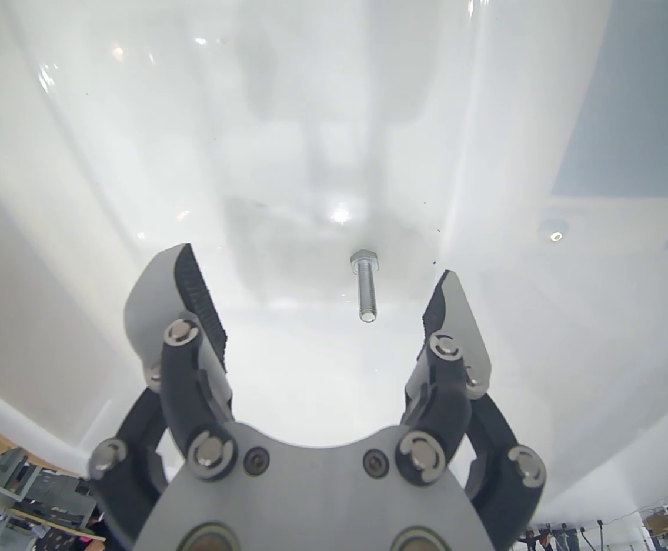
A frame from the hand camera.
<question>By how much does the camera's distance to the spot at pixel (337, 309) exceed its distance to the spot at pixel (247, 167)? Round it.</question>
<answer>6 centimetres.</answer>
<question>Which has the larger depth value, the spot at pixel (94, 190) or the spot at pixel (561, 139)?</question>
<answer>The spot at pixel (94, 190).</answer>
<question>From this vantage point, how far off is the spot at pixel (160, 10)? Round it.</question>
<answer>9 centimetres.</answer>
